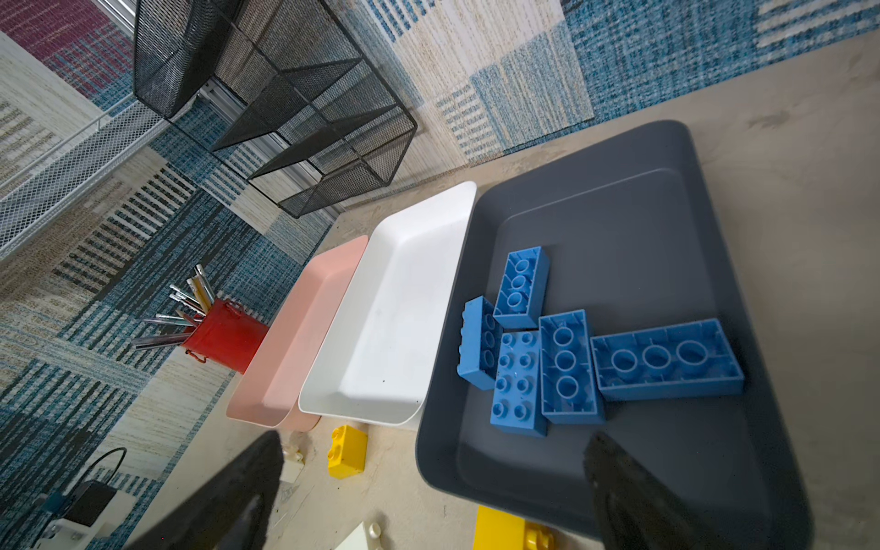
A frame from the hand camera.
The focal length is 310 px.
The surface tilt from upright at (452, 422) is 11 degrees.
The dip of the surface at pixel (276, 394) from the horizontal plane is 2 degrees.
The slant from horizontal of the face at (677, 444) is 2 degrees.
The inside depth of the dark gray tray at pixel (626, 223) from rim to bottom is 3.5cm.
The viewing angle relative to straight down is 54 degrees.
